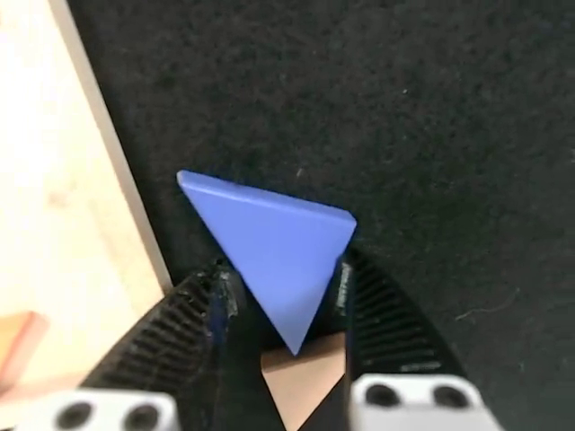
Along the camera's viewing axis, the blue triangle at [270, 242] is eleven centimetres out.
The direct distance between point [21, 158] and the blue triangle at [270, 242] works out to seven centimetres.
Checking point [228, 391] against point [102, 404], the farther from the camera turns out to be point [228, 391].
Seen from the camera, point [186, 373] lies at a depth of eight centimetres.
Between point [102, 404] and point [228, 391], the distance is eight centimetres.
